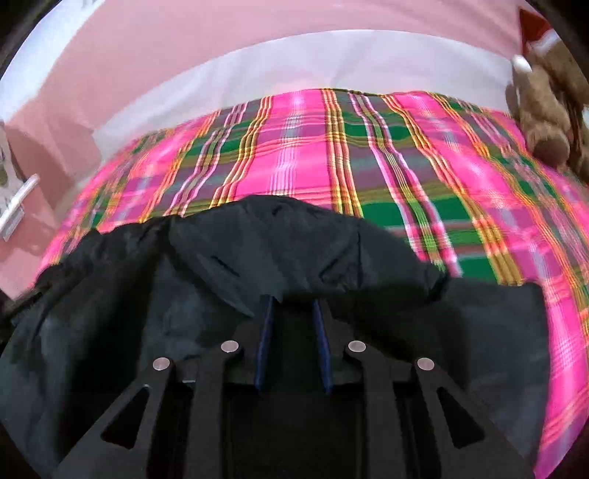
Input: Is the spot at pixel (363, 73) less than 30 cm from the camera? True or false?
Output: False
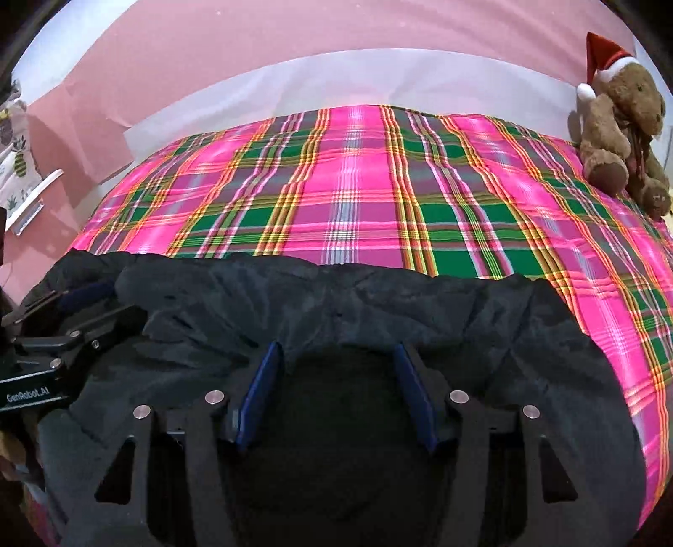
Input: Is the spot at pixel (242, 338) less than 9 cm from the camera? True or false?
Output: False
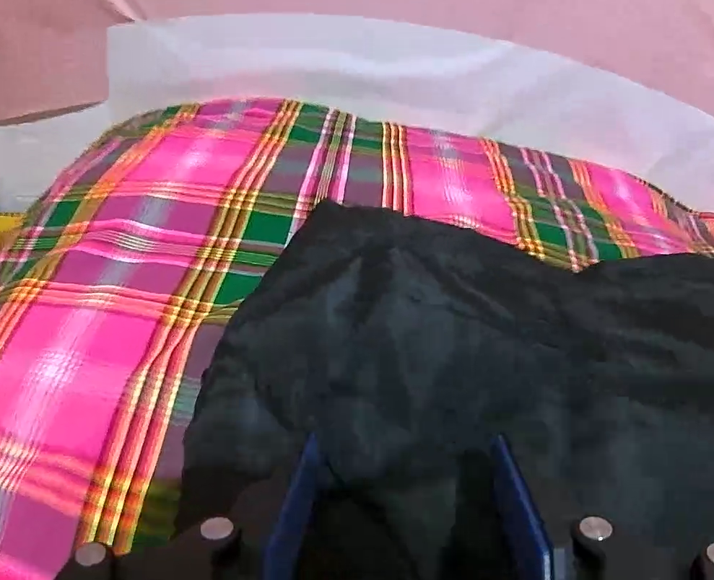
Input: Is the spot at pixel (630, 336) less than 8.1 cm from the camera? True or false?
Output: False
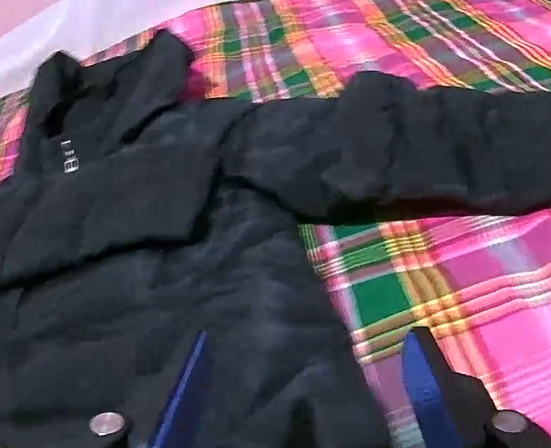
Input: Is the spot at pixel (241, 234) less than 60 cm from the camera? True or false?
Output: True
